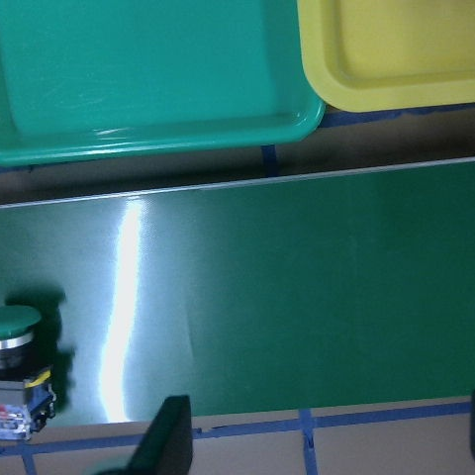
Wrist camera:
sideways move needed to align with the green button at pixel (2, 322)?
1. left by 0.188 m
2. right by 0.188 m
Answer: 1
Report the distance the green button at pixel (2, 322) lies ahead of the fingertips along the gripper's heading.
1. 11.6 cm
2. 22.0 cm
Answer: 1
